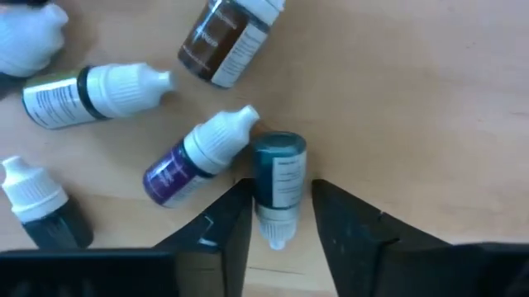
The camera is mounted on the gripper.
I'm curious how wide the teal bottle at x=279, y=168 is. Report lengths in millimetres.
Somewhere near 17 mm.
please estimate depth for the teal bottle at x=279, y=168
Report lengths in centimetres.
Estimated at 8.8 cm.
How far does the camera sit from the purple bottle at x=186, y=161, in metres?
It's about 0.088 m away.
